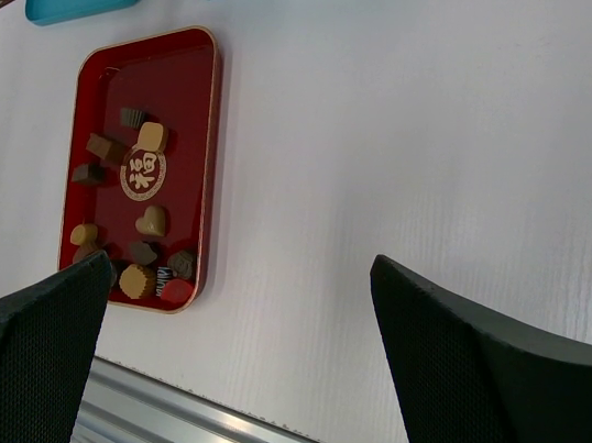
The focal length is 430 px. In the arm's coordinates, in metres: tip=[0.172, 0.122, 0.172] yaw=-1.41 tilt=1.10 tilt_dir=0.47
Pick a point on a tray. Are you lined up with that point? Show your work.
Tray: pixel (165, 76)
Spot straight below the gripper: (366, 267)
Error right in the image ≈ -0.176 m
Error up in the image ≈ 0.174 m
Image right, in the arm's axes = (cos(yaw), sin(yaw)) = (cos(-1.41), sin(-1.41)) = (0.160, -0.987)
Image up, in the arm's axes = (-sin(yaw), cos(yaw)) = (0.987, 0.160)
Move = error right · image right + error up · image up = -0.176 · (0.160, -0.987) + 0.174 · (0.987, 0.160) = (0.144, 0.202) m
Goal = tip + move = (0.172, 0.122) + (0.144, 0.202) = (0.316, 0.324) m
Length of the move = √(0.144² + 0.202²) = 0.248 m
Lined up (within 0.02 m)? 0.248 ≥ 0.02, so no
